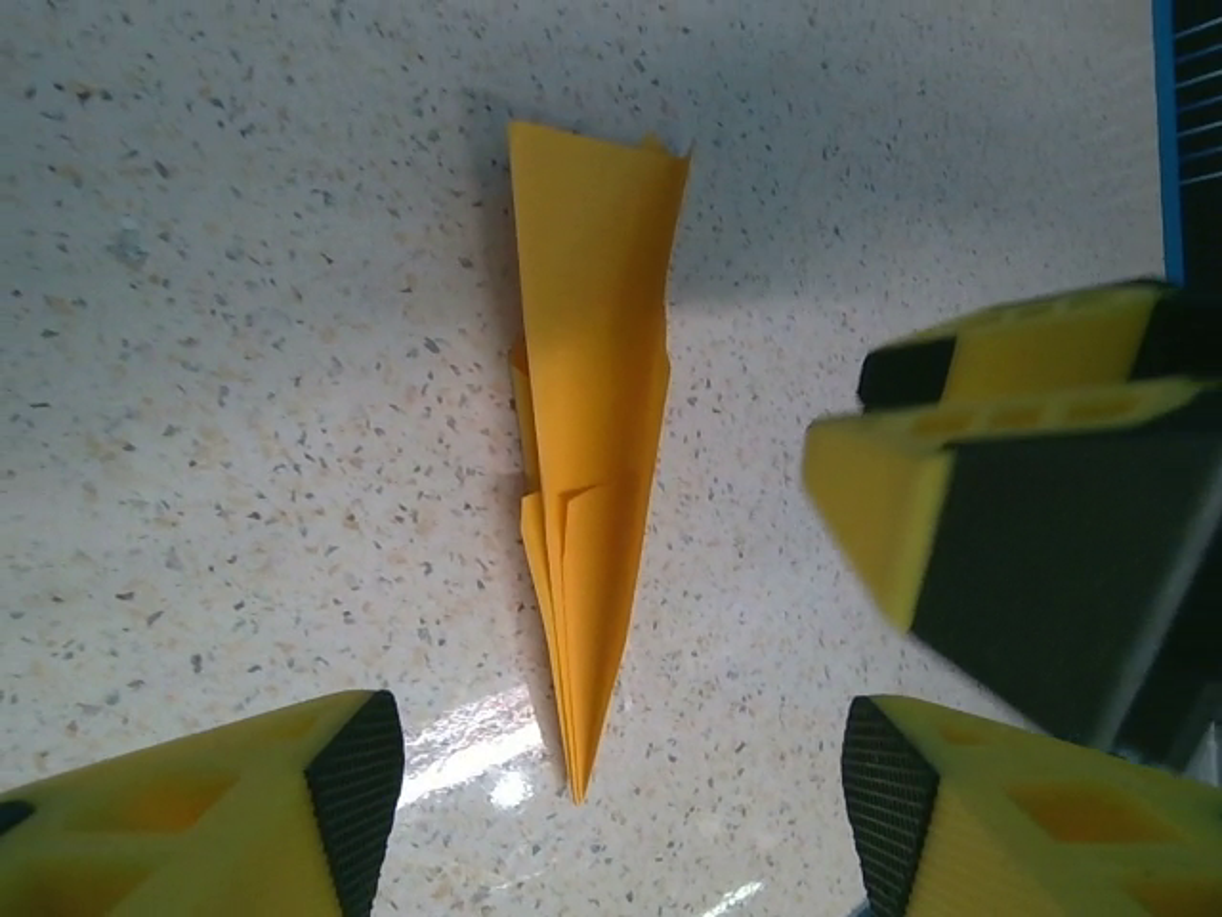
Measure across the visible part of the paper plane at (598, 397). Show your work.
Real span ≈ 18.9 cm
Edge pixels: (598, 140), (598, 747)
Span in the image = 747 − 140 = 607 px
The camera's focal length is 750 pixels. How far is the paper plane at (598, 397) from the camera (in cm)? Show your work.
Depth = focal length × real span ÷ span in the image = 750 × 18.9 ÷ 607 = 23.4 cm
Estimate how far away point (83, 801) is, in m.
0.06
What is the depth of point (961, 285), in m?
0.37
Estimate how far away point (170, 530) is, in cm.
16.7
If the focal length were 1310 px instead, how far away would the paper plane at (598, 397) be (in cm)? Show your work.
Depth = focal length × real span ÷ span in the image = 1310 × 18.9 ÷ 607 = 40.8 cm
